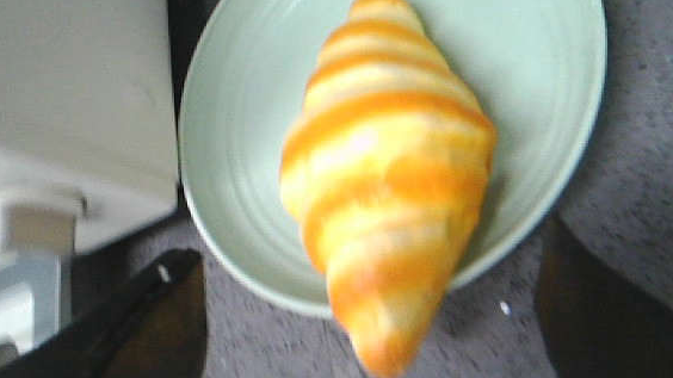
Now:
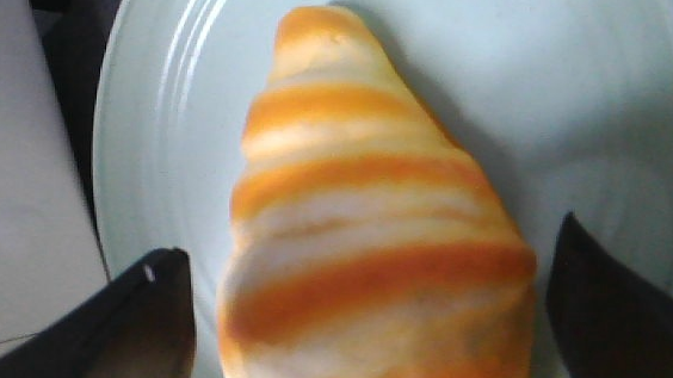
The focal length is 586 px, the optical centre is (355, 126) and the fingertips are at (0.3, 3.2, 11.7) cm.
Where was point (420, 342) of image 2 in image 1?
[424, 143]
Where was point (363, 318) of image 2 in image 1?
[393, 121]
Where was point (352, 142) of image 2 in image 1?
[399, 49]
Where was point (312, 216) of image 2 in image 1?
[368, 76]
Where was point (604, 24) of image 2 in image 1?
[561, 29]
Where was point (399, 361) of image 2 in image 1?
[409, 150]
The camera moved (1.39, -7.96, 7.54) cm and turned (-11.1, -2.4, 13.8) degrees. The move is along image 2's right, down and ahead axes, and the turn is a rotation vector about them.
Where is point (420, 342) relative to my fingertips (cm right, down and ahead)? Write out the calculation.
In image 1: (424, 143)
Lens distortion: small
Without the rotation = (424, 143) rotated by (11.1, 2.4, -13.8) degrees = (438, 9)
Disparity in y = 9 - 342 = -333 px
Pixels from centre = 9 - 126 = -117 px
Depth = (focal length · move down - pixels from centre · move ahead) / disparity = (586 · (-7.96) - (-117) · 7.54) / (-333) = (-4664.56 - (-882.18)) / (-333) = -3782.38 / (-333) = 11.4 cm
Right of the camera = (x - centre x) · depth / focal length = (420 - 355) · 11.4 / 586 = 1.3 cm
Down from the camera = (y - centre y) · depth / focal length = (342 - 126) · 11.4 / 586 = 4.2 cm
From the fingertips = (right, down, depth) - fingertips = (1.3, 4.2, 11.4) - (0.3, 3.2, 11.7) = (1.0, 1.0, -0.3) cm
Is that point where the fingertips would close? yes
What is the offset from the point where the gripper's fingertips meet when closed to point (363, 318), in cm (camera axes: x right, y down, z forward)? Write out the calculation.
In image 1: (393, 121)
Lens distortion: small
Without the rotation = (393, 121) rotated by (11.1, 2.4, -13.8) degrees = (402, -6)
Disparity in y = -6 - 318 = -324 px
Pixels from centre = -6 - 126 = -132 px
Depth = (focal length · move down - pixels from centre · move ahead) / disparity = (586 · (-7.96) - (-132) · 7.54) / (-324) = (-4664.56 - (-995.28)) / (-324) = -3669.28 / (-324) = 11.3 cm
Right of the camera = (x - centre x) · depth / focal length = (363 - 355) · 11.3 / 586 = 0.2 cm
Down from the camera = (y - centre y) · depth / focal length = (318 - 126) · 11.3 / 586 = 3.7 cm
From the fingertips = (right, down, depth) - fingertips = (0.2, 3.7, 11.3) - (0.3, 3.2, 11.7) = (-0.1, 0.5, -0.4) cm
Is that point where the fingertips would close? yes
